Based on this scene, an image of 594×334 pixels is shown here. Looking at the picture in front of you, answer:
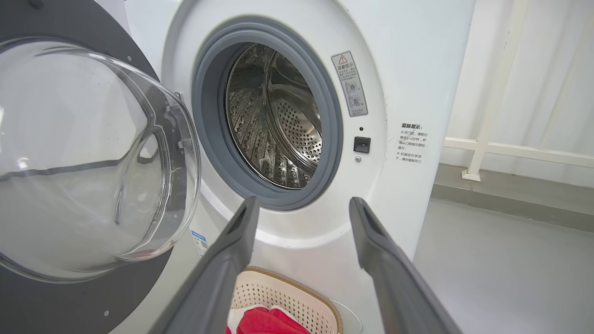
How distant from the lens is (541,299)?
1.863 ft

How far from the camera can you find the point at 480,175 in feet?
3.51

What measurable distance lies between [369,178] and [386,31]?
18.1 centimetres

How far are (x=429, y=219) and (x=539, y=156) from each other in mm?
541

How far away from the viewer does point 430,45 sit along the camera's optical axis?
0.22 m

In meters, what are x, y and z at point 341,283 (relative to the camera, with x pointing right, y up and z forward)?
(0.086, -0.189, 0.433)

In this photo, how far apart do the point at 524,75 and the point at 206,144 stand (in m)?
1.24

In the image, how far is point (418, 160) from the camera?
273mm

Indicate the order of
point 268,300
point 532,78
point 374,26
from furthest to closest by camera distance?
point 532,78 > point 268,300 > point 374,26

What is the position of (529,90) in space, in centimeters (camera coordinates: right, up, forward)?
(95.5, 38.2, 88.2)

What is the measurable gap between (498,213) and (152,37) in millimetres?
1281

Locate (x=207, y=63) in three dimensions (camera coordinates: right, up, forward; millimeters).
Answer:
(-158, 217, 406)

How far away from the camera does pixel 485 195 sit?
0.94 meters

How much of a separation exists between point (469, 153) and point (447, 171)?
128 mm

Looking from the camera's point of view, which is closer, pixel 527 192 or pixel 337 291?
pixel 337 291

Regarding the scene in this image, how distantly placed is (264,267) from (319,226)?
0.679 feet

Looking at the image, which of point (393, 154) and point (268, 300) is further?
point (268, 300)

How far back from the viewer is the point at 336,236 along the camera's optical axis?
0.39m

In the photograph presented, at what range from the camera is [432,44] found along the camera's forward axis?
221 millimetres

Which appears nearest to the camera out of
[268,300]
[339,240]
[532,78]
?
[339,240]

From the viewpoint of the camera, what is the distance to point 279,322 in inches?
18.15

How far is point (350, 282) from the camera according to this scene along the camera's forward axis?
1.372ft
